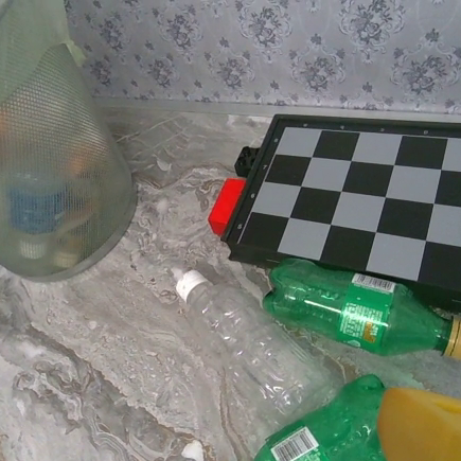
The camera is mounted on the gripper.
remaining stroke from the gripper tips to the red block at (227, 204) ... 14.4 inches.
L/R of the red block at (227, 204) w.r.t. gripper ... Right.
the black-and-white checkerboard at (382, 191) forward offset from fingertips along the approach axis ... 12.1 inches.
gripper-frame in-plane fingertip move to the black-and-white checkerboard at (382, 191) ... Right by 7.9 inches / down by 1.6 inches.
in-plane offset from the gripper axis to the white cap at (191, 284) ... Right by 0.8 inches / down by 4.9 inches.
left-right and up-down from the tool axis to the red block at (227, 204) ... Right by 2.5 inches / down by 2.8 inches.
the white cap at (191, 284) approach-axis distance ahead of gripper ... 11.0 inches.
